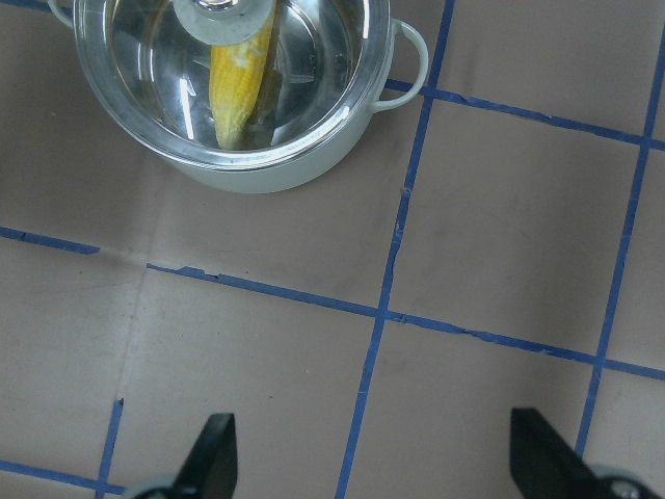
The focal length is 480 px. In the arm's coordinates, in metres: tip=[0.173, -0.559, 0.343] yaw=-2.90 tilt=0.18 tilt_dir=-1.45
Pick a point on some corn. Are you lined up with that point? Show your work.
Corn: at (236, 64)
Going straight down, the gripper lands at: (341, 325)
Error right in the picture ~ -0.087 m
Error up in the picture ~ 0.229 m
Picture right, in the arm's axes = (cos(yaw), sin(yaw)) = (cos(-2.90), sin(-2.90)) = (-0.971, -0.239)
Picture up, in the arm's axes = (-sin(yaw), cos(yaw)) = (0.239, -0.971)
Move = error right * picture right + error up * picture up = -0.087 * (-0.971, -0.239) + 0.229 * (0.239, -0.971) = (0.139, -0.202) m
Target = tip + move = (0.173, -0.559) + (0.139, -0.202) = (0.312, -0.761) m
Length of the move = sqrt(0.139**2 + (-0.202)**2) = 0.245 m
Lined up (within 0.02 m)? 0.245 >= 0.02, so no
